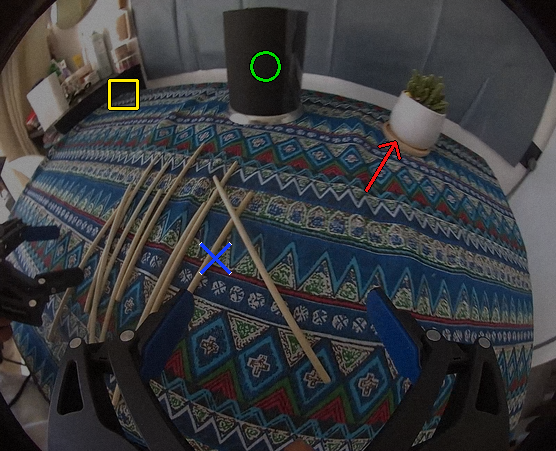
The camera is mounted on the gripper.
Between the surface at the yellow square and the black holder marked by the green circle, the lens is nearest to the black holder marked by the green circle.
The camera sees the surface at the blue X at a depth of 16 centimeters.
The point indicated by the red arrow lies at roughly 25 centimeters from the camera.
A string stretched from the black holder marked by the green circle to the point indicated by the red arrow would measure 20 centimeters.
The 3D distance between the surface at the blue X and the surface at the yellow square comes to 65 centimeters.
